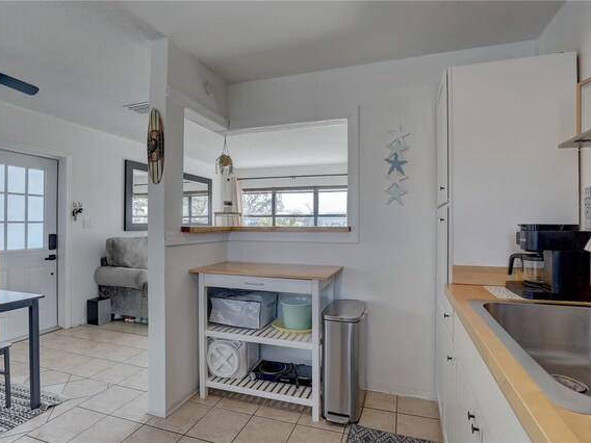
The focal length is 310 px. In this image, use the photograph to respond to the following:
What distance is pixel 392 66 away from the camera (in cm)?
224

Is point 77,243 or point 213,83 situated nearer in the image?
point 213,83

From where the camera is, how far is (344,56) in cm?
222

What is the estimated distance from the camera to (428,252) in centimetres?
214

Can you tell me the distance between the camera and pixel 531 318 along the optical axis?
3.95ft

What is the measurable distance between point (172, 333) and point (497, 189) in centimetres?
213

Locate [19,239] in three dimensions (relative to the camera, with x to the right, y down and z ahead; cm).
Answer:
(-290, 19, 335)

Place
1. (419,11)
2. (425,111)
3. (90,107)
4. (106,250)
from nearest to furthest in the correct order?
1. (419,11)
2. (425,111)
3. (90,107)
4. (106,250)

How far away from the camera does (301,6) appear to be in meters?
1.71

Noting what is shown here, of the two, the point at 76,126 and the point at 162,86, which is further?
the point at 76,126

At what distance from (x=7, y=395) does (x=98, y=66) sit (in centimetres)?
236

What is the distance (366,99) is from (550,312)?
176cm

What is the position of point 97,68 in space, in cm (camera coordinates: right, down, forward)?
(-151, -118, 242)

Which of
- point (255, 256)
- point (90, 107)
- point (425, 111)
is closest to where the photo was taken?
point (425, 111)

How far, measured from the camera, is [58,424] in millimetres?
1921

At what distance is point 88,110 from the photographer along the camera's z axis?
3.30 metres

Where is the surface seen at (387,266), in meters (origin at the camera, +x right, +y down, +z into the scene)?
(0.68, 0.33, 2.23)

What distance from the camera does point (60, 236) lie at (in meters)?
3.65

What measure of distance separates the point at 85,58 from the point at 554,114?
118 inches

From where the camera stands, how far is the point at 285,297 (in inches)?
98.2

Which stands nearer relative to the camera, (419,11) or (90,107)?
(419,11)

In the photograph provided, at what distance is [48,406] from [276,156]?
4731mm

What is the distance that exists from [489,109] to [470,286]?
0.94 m
